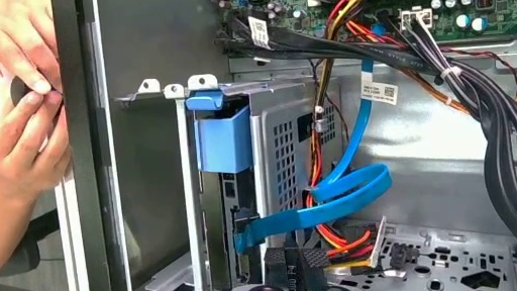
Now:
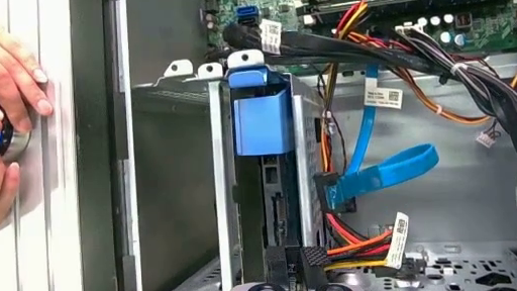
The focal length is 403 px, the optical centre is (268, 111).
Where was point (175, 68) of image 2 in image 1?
[146, 85]
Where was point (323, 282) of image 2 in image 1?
on the gripper
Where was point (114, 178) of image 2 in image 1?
[101, 182]
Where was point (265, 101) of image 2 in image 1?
[221, 123]
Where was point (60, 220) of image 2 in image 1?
hidden
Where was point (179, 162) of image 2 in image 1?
hidden
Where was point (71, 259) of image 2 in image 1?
hidden
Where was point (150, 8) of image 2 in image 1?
[144, 8]
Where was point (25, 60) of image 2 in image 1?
hidden
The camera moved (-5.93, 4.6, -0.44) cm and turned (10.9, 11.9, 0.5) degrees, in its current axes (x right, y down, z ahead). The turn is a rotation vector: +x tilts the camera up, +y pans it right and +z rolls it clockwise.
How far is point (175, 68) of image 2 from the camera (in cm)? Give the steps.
In image 1: (146, 85)
Lens distortion: small
With the camera's turn undone = (146, 85) rotated by (-10.9, -11.9, -0.5) degrees = (46, 165)
Disparity in x = 46 - 175 = -129 px
Pixels from centre = 46 - 268 = -222 px
Depth = (focal length · move right - pixels from centre · move ahead) / disparity = (403 · (-5.93) - (-222) · (-0.44)) / (-129) = (-2389.79 - 97.68) / (-129) = -2487.47 / (-129) = 19.3 cm
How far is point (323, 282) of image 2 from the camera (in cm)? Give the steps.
In image 1: it moves with the camera, so can't triangulate
Depth ≈ 12.5 cm
